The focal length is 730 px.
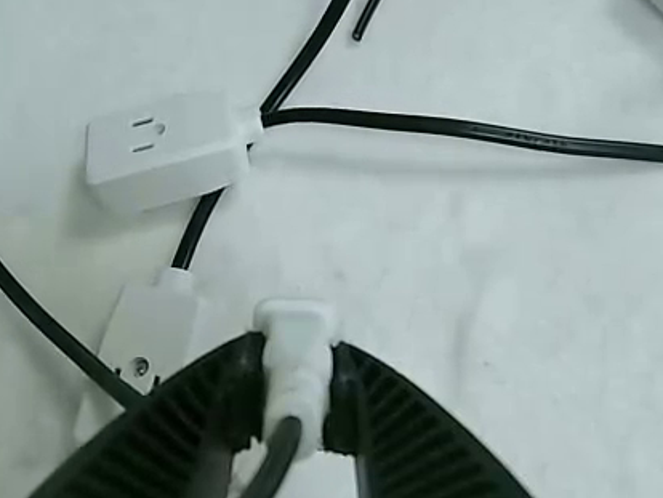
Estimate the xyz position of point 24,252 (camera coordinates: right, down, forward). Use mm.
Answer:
(-104, 1, 242)

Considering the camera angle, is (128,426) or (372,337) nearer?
(128,426)

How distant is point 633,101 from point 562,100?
21 mm

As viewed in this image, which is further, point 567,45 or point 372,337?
point 567,45

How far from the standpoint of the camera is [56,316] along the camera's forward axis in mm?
233

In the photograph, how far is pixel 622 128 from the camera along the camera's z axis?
0.232m

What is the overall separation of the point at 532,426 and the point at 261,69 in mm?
148

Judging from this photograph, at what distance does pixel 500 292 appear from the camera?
0.219 metres

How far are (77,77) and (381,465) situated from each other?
214mm

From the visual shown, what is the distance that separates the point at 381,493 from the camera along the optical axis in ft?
0.310

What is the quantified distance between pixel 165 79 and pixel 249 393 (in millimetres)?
168

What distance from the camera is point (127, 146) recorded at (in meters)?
0.223

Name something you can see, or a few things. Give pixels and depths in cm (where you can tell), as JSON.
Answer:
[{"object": "outlet socket", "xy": [162, 148], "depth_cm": 21.9}, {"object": "white plug", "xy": [295, 324]}]

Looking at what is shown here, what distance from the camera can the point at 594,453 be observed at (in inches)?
7.88

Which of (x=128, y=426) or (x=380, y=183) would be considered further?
(x=380, y=183)

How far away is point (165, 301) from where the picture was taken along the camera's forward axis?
210mm

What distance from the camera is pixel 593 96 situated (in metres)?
0.238

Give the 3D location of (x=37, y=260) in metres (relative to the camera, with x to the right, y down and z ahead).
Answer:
(-0.099, 0.004, 0.241)
